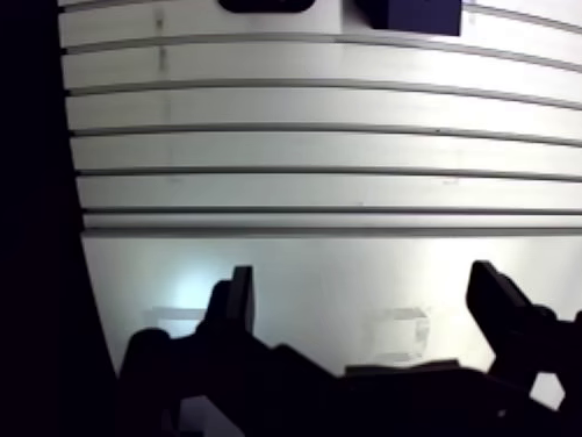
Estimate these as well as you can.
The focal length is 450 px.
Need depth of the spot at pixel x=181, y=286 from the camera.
559 mm

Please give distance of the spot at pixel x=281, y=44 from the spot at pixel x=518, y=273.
439 mm

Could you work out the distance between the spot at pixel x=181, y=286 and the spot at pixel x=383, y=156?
300 mm

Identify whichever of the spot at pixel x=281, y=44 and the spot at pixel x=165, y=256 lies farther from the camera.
the spot at pixel x=165, y=256

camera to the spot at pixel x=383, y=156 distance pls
507 mm

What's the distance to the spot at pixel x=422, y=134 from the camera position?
500 mm

